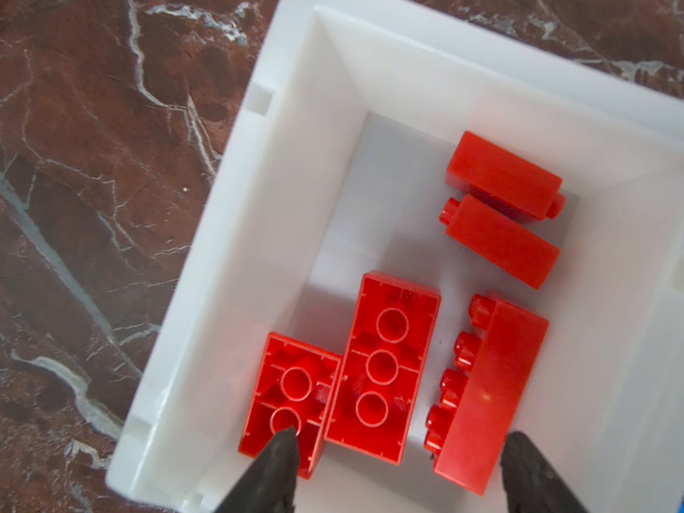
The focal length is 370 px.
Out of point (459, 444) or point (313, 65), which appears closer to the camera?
point (313, 65)

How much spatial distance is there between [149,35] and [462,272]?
18.9cm

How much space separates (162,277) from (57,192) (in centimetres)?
7.2

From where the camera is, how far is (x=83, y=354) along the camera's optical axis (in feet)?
0.708

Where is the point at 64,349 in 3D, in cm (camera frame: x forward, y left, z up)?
(21.8, 13.9, -4.3)

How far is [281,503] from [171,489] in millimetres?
76

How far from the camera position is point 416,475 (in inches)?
6.76

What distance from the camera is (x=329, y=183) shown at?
161 mm

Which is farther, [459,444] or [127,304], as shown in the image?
[127,304]

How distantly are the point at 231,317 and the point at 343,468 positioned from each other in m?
0.091

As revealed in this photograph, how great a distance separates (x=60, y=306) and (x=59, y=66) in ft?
0.380

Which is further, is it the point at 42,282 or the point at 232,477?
the point at 42,282

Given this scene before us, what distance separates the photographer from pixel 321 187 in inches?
6.10

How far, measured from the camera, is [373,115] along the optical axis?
0.168 metres

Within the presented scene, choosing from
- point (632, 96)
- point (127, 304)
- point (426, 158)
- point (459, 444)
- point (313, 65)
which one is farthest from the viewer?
point (127, 304)

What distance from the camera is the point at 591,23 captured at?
0.144 metres

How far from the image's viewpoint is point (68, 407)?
0.719 ft

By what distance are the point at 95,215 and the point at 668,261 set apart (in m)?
0.239

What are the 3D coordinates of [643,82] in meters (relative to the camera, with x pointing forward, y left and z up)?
(0.140, -0.129, 0.070)

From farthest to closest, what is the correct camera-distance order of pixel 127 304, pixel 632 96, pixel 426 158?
pixel 127 304 > pixel 426 158 > pixel 632 96

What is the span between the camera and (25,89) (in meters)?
0.218

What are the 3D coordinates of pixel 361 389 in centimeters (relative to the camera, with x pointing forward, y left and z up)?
(15.5, -0.9, -4.9)

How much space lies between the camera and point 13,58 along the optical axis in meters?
0.219
